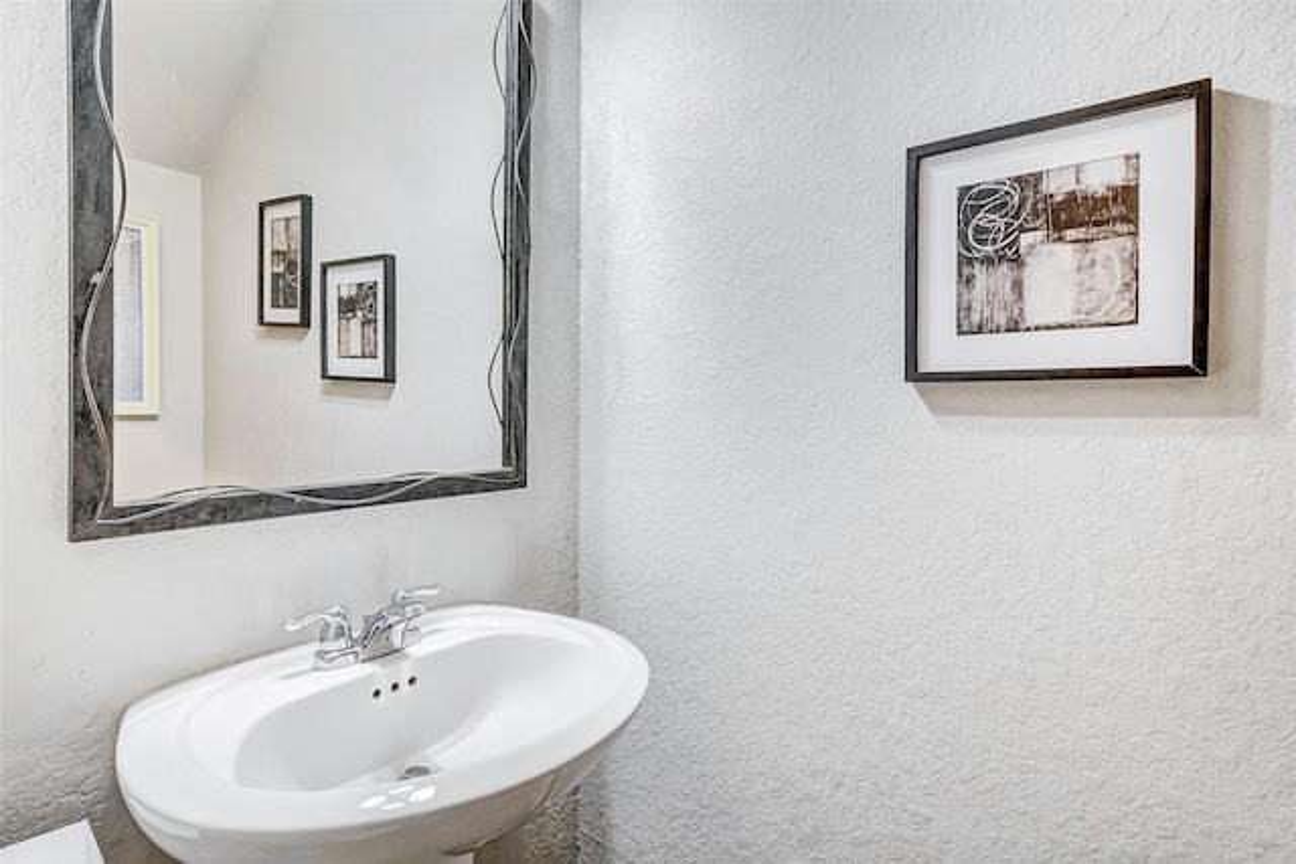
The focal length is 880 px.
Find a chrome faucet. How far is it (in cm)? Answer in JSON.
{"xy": [371, 632], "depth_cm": 98.1}
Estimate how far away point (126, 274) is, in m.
0.853
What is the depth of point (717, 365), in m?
1.179
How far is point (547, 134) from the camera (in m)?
1.278
